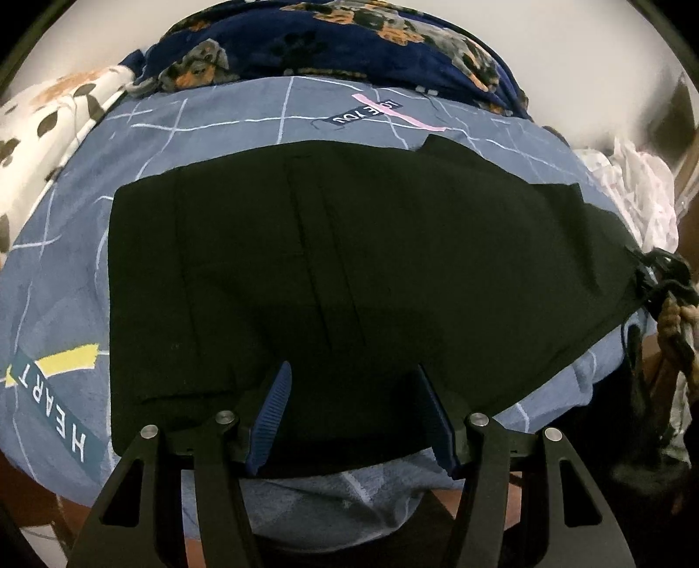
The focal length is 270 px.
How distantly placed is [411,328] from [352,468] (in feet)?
0.24

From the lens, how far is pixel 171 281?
0.11 metres

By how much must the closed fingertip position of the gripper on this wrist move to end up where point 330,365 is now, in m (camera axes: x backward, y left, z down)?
(0.014, 0.008, -0.004)

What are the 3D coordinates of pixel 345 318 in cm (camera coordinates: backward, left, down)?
(-12.5, 0.2, 1.0)

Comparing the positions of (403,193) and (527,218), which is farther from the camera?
(527,218)

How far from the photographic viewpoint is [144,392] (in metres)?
0.09

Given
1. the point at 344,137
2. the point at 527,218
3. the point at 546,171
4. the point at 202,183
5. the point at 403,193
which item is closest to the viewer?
the point at 202,183

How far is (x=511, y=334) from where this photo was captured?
0.14m

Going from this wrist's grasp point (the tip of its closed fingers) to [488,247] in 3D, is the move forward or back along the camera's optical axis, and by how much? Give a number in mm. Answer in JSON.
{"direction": "forward", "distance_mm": 29}

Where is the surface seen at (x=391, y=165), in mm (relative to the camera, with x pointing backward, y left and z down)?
(-159, -27, -85)

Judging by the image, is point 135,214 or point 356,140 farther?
point 356,140

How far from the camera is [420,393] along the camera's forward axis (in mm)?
102

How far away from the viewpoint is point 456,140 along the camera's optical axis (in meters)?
0.28

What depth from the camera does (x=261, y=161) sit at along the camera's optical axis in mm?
138

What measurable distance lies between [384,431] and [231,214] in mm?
129

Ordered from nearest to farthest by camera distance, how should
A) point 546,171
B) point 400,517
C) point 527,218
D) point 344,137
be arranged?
1. point 400,517
2. point 527,218
3. point 344,137
4. point 546,171

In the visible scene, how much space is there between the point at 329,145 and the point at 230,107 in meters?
0.19

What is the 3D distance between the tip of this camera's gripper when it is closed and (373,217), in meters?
0.08

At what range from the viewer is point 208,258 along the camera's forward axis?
0.12m

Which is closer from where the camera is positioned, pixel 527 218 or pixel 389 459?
pixel 389 459

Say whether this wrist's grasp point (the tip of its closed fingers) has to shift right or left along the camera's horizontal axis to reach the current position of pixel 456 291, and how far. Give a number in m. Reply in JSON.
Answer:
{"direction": "right", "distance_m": 0.060}

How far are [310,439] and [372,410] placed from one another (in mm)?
31

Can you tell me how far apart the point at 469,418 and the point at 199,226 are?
14.5 cm

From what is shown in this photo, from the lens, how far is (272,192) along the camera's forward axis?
0.13 metres

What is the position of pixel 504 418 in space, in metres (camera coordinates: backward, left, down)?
(-0.128, -0.091, 0.072)

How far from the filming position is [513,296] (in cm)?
15.4

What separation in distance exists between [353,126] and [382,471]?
297 mm
